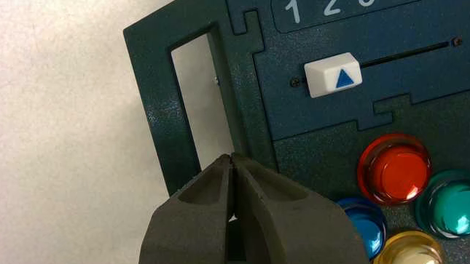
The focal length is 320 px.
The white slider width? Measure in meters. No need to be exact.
0.02m

